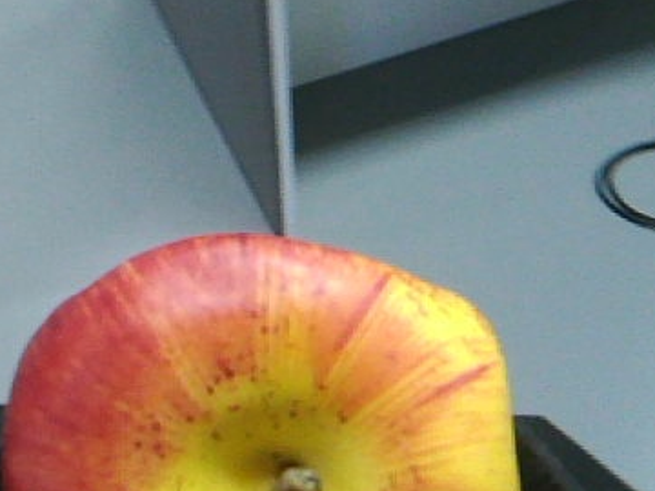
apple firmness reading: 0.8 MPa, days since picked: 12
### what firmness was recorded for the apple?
0.8 MPa

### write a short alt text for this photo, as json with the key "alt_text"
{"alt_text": "close-up of a red and yellow apple in front of a grey surface with an upright panel"}

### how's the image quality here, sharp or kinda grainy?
a bit grainy and soft

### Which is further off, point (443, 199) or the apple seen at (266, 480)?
point (443, 199)

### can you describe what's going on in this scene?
a red and yellow apple fills the lower part of the view, with its stem near the bottom edge. behind it is a plain grey surface with an upright panel, and part of a thin dark loop shows at the right. something black pokes out beside the fruit at the lower right.

